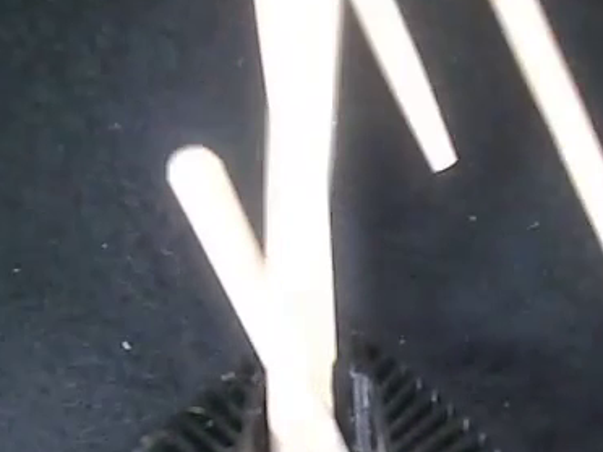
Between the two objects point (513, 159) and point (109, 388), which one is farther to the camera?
point (109, 388)

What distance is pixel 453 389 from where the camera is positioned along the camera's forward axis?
0.478ft

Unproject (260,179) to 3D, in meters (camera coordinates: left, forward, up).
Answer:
(0.007, 0.129, 0.008)

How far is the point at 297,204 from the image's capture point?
0.13 meters

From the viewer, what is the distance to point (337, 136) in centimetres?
12.5

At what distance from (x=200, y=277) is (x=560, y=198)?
0.07 metres

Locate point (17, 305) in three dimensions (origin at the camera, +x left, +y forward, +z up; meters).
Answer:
(0.053, 0.144, -0.015)

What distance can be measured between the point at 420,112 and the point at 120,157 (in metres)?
0.05

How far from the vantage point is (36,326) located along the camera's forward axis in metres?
0.14

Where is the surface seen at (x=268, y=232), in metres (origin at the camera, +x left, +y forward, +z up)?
(0.006, 0.132, -0.001)

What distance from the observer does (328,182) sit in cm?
12.8

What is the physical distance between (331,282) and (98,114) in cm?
4.9

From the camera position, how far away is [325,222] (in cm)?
13.1

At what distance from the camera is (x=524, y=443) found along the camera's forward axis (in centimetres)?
15.1

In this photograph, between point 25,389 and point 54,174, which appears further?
point 25,389

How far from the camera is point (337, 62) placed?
11.9cm

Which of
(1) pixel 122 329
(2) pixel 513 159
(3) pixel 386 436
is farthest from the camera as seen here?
(1) pixel 122 329

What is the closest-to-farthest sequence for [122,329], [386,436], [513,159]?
[386,436] < [513,159] < [122,329]

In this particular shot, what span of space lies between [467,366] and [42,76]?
92 mm

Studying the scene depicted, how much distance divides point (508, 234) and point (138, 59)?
2.73 inches

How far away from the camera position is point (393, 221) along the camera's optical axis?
131 millimetres

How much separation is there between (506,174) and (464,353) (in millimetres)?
38

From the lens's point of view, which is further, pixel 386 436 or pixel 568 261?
pixel 568 261
